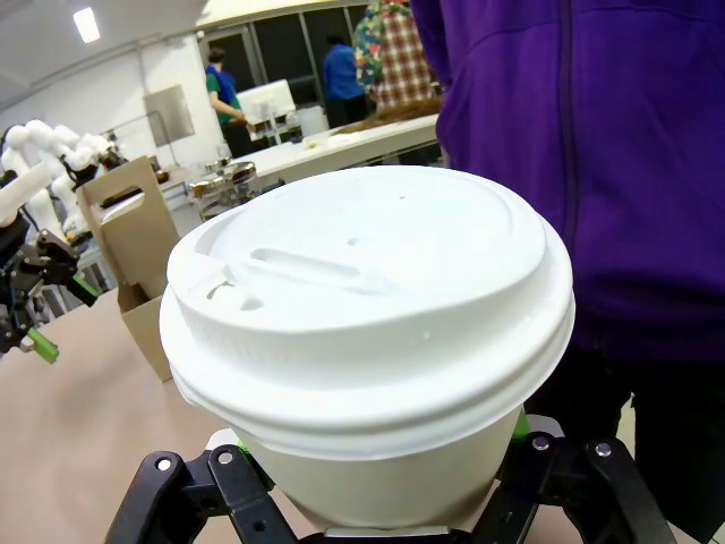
Which one is closer to the lens, the point at (105, 120) or the point at (189, 481), in this image? Reply in plain English.
=> The point at (189, 481).
How far into the scene is the point at (300, 79), counting from the camera? Reply in plain English.
=> It's about 19.4 feet away.
Does the camera see the point at (110, 84) from a shorter distance than the point at (308, 35)? (yes/no)
=> Yes.
Estimate how far from the lens the point at (142, 105) is. Reply in plain English.
=> Around 16.7 feet.
